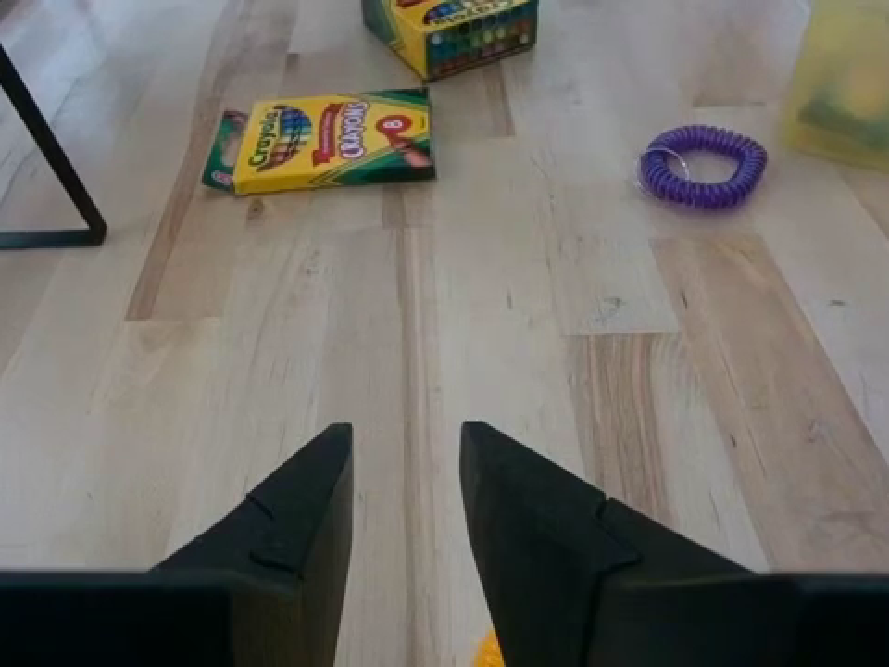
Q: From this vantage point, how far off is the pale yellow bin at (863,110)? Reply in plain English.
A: Roughly 237 millimeters.
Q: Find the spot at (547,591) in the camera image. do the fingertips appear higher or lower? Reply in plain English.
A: In the camera image, the fingertips appear higher than the spot at (547,591).
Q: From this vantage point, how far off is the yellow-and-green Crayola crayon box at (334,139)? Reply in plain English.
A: Roughly 299 millimeters.
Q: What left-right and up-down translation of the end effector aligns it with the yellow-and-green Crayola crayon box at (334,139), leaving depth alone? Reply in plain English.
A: You'd go 22 millimeters left and 47 millimeters up.
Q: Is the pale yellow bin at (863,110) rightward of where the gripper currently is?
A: Yes.
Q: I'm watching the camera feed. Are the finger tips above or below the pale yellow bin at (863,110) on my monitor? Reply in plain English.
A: In the photo, the finger tips are below the pale yellow bin at (863,110).
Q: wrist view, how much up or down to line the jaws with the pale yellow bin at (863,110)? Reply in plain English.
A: 60 millimeters up in the wrist view.
